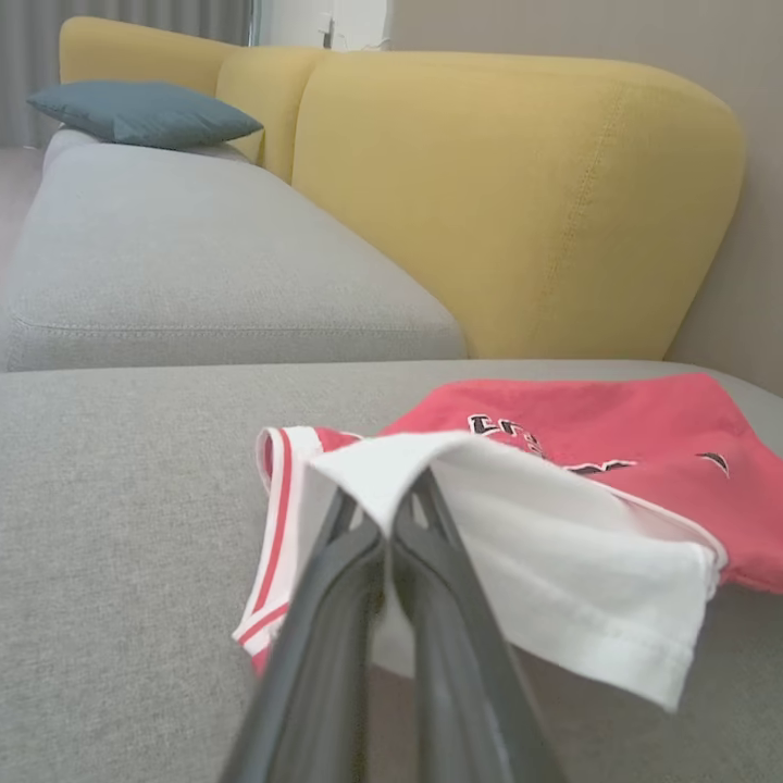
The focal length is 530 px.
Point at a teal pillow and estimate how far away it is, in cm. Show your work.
Location: (131, 112)
Opposite edges: (28, 98), (262, 127)
Size in the image = sqrt((262 - 28)**2 + (127 - 98)**2) = 236 px
True size ~ 65.3 cm
Depth = focal length * true size / size in the image = 530 * 65.3 / 236 = 146.6 cm
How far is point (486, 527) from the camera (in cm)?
11.5
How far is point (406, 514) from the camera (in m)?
0.085
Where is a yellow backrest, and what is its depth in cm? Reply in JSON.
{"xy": [532, 175], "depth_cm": 65.2}
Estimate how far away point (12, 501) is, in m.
0.244
